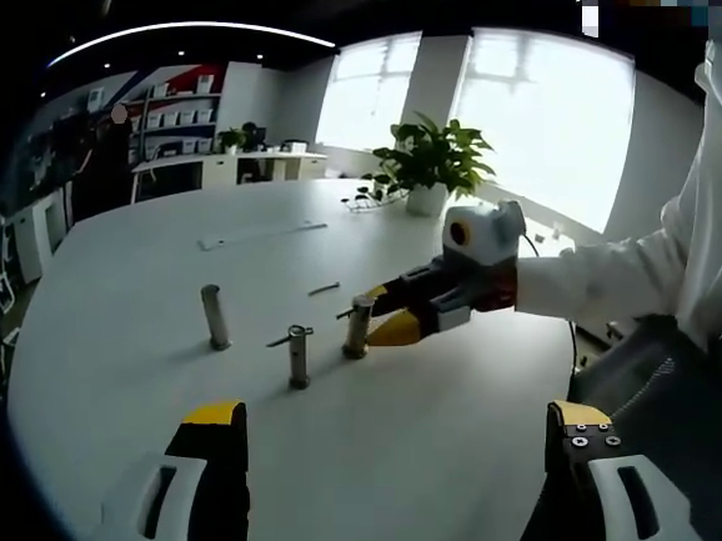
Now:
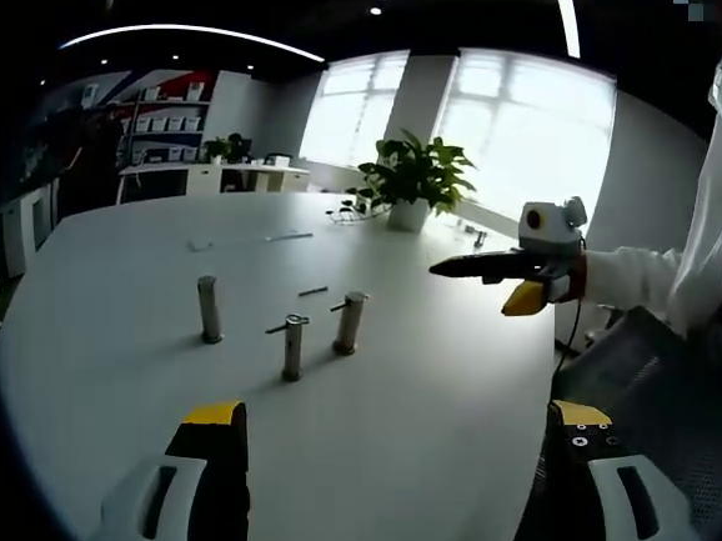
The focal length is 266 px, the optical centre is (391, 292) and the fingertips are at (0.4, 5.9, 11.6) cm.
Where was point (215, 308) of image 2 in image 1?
[220, 315]
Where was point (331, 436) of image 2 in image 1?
[336, 446]
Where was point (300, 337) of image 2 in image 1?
[304, 348]
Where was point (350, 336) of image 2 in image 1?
[359, 340]
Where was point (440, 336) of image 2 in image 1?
[456, 334]
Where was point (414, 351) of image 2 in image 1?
[427, 352]
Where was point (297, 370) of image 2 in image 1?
[304, 378]
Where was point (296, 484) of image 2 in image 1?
[299, 492]
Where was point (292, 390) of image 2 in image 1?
[299, 397]
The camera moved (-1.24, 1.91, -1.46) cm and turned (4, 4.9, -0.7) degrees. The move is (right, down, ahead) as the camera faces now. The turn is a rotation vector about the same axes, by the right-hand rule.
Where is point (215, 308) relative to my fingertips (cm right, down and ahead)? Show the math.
In image 1: (220, 315)
Lens distortion: large, but it has little effect on this depth
With the camera's turn undone = (220, 315) rotated by (-4, -4.9, 0.7) degrees = (184, 334)
Disparity in x = 184 - 215 = -31 px
Pixels from centre = 184 - 391 = -207 px
Depth = (focal length * move right - pixels from centre * move ahead) / disparity = (266 * (-1.24) - (-207) * (-1.46)) / (-31) = (-329.84 - 302.22) / (-31) = -632.06 / (-31) = 20.4 cm
Right of the camera ~ -16.1 cm
Down from the camera ~ 1.5 cm
Offset = (right, down, depth) - fingertips = (-16.1, 1.5, 20.4) - (0.4, 5.9, 11.6) = (-16.5, -4.4, 8.8) cm
Between the fingers? no
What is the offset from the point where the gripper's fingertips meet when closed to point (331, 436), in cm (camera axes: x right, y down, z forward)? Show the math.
In image 1: (336, 446)
Lens distortion: too large to triangulate
Depth ~ 17.7 cm
Right of the camera ~ -4.5 cm
Down from the camera ~ 11.0 cm
Offset = (right, down, depth) - fingertips = (-4.5, 11.0, 17.7) - (0.4, 5.9, 11.6) = (-4.9, 5.1, 6.1) cm
Between the fingers? no
